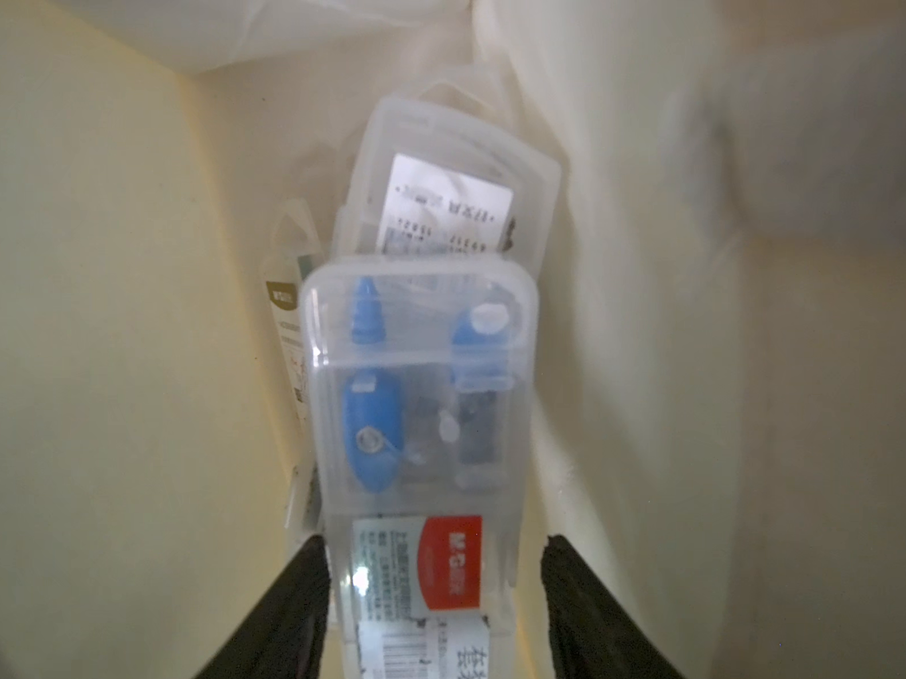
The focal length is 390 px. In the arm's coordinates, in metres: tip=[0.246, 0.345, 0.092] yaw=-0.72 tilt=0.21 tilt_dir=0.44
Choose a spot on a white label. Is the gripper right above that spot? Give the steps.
White label: pixel (432, 652)
Going straight down, the gripper lands at: (428, 558)
Offset right in the picture ≈ 0.001 m
Offset up in the picture ≈ -0.026 m
Picture right, in the arm's axes = (cos(yaw), sin(yaw)) = (cos(-0.72), sin(-0.72)) = (0.752, -0.659)
Picture up, in the arm's axes = (-sin(yaw), cos(yaw)) = (0.659, 0.752)
Move = offset right · picture right + offset up · picture up = 0.001 · (0.752, -0.659) + (-0.026) · (0.659, 0.752) = (-0.016, -0.020) m
Goal = tip + move = (0.246, 0.345) + (-0.016, -0.020) = (0.230, 0.325) m
Distance to move = √((-0.016)² + (-0.020)²) = 0.026 m
Lined up (within 0.02 m)? 0.026 ≥ 0.02, so no
